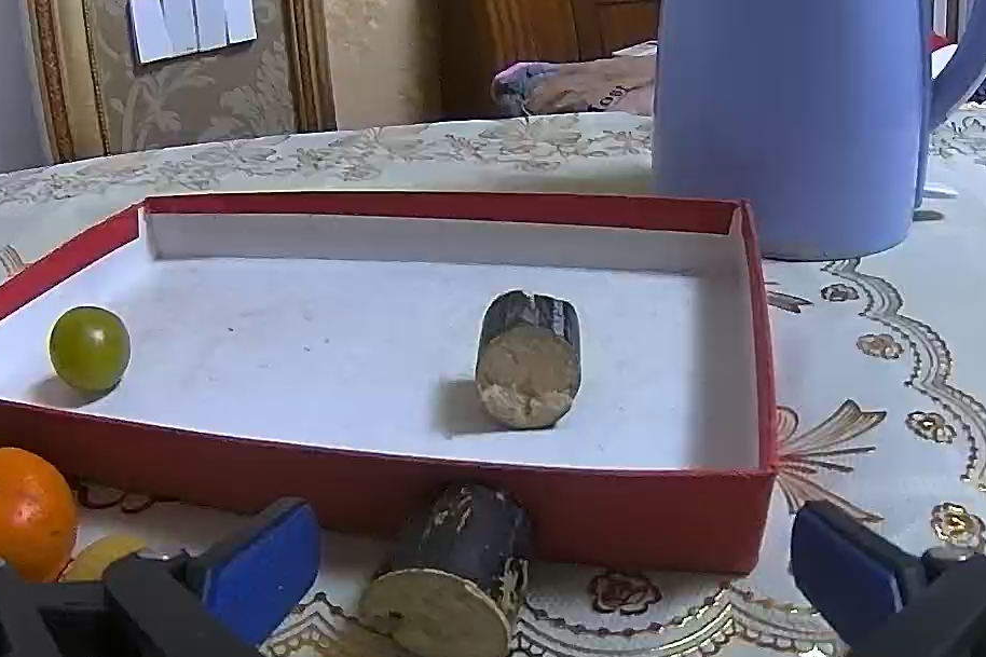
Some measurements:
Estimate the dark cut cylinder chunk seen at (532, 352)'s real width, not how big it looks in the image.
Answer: 32 mm
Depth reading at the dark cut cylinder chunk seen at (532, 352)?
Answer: 249 mm
